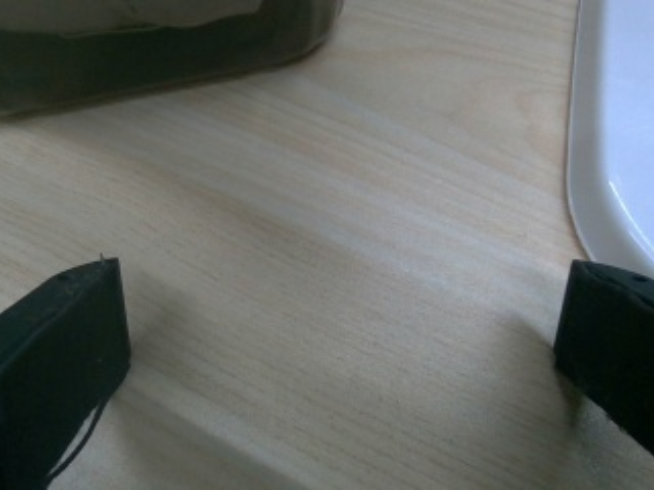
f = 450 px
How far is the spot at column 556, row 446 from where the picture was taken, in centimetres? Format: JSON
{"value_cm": 9.1}
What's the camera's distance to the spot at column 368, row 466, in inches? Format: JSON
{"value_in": 3.4}
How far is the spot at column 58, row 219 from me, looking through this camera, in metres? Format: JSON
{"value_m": 0.108}
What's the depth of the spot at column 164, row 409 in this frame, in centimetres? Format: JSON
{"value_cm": 8.9}
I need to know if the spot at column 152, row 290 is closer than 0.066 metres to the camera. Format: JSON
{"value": false}
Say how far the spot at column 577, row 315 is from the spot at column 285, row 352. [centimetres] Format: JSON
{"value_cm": 5.7}
